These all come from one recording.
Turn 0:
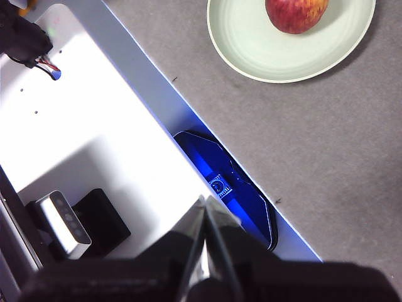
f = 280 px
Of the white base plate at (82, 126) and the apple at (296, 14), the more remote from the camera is the white base plate.
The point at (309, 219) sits 13.5in from the camera.
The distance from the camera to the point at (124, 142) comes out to 16.0in.
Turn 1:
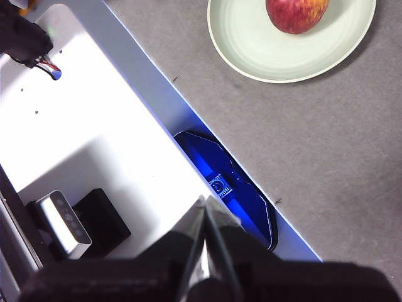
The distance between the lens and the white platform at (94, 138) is 16.5in.
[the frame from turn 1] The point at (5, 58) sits 18.6in from the camera.
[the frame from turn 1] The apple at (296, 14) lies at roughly 12.4in from the camera.
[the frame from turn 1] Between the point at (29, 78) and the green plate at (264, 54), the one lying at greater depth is the point at (29, 78).
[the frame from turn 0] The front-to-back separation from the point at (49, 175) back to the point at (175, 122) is 31.5in.
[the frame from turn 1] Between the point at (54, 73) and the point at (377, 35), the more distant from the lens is the point at (54, 73).
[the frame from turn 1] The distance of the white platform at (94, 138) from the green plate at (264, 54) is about 10.6in.
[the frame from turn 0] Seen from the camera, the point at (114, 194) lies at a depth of 15.8in.
